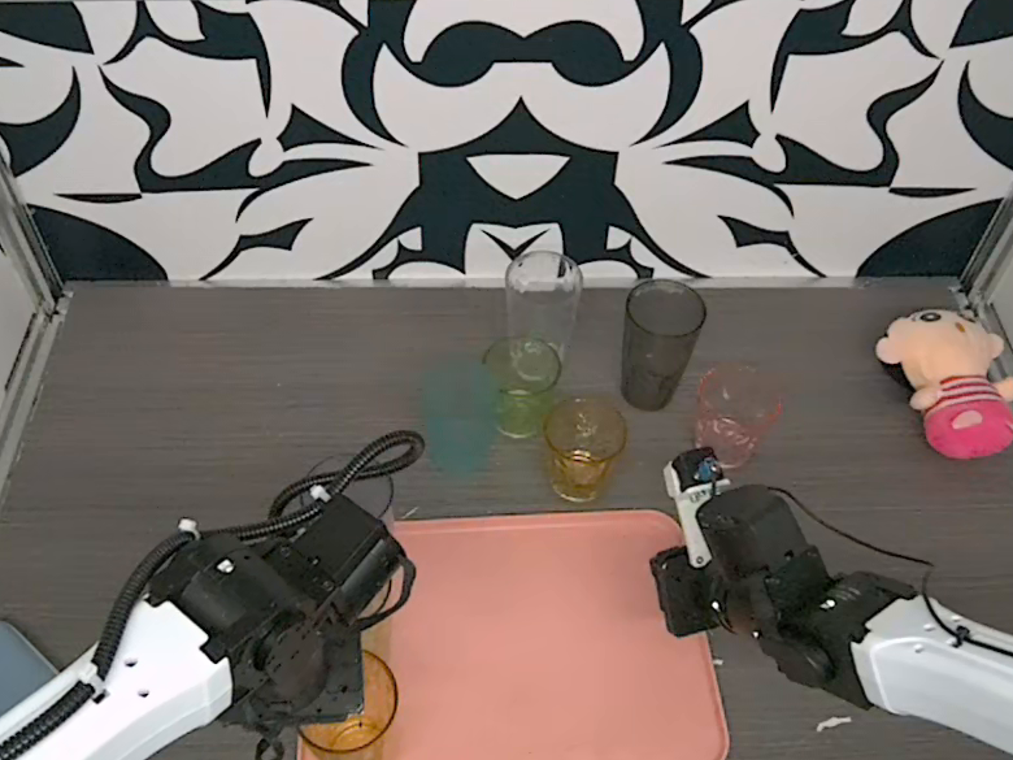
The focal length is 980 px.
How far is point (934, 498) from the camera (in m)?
1.066
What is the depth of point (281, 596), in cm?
53.9
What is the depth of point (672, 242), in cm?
124.2
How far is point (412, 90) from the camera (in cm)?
107.5
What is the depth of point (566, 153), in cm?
114.6
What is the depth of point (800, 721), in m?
0.888
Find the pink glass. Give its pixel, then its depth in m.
(733, 417), 1.106 m
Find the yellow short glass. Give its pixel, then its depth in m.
(579, 437), 1.034 m
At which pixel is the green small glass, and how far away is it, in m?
(522, 373), 1.131 m
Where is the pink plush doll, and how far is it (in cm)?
(968, 412), 103.3 cm
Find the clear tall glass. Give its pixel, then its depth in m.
(542, 289), 1.104 m
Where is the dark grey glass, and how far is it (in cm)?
(659, 335), 104.8 cm
